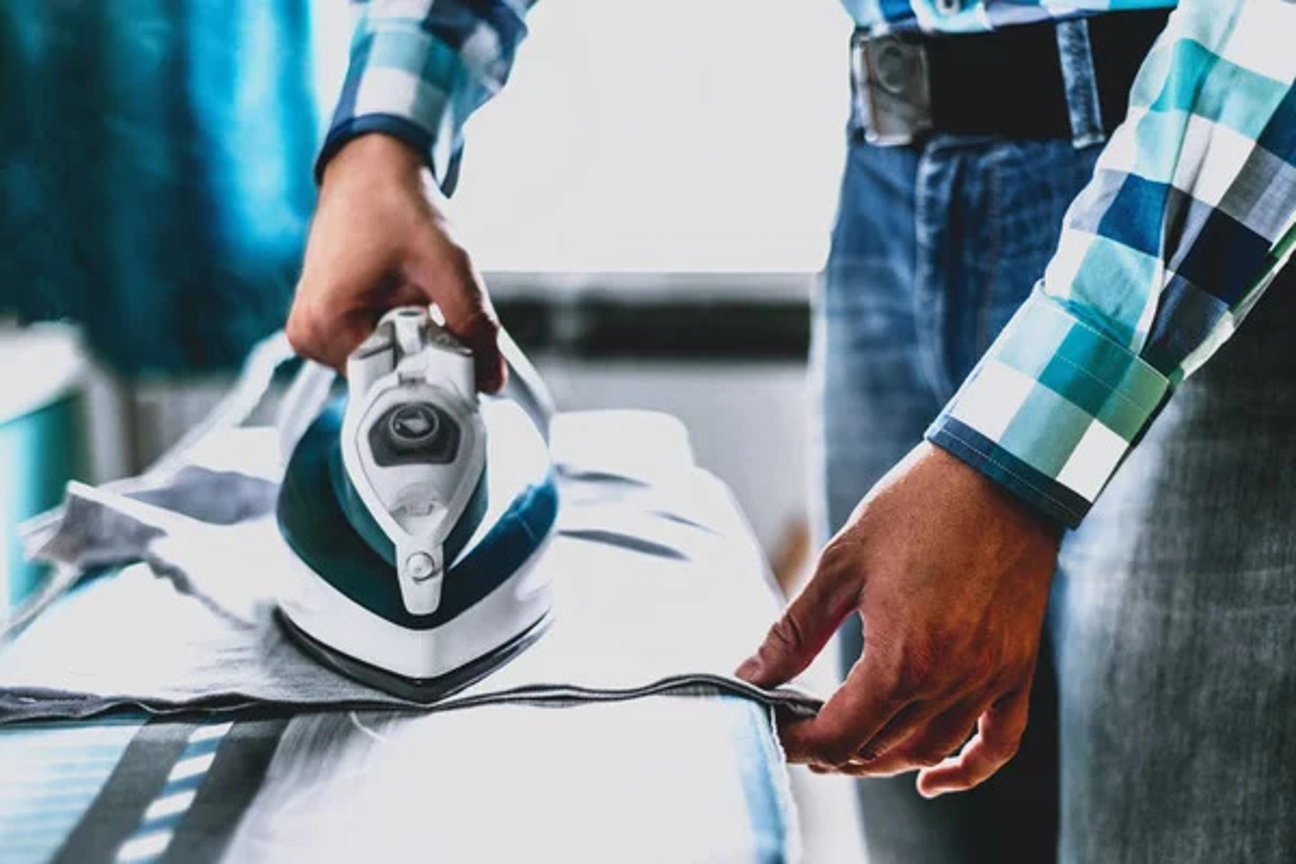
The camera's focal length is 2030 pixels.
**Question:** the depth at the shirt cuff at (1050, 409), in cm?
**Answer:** 76.4 centimeters from the camera.

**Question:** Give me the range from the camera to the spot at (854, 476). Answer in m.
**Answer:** It's about 1.038 meters away.

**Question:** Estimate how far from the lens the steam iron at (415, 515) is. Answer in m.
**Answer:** Around 0.855 meters.

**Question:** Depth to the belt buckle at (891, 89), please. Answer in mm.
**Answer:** It's roughly 939 millimeters from the lens.

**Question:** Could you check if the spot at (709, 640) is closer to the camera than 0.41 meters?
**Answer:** nope

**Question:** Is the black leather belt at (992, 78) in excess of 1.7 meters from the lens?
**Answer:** nope

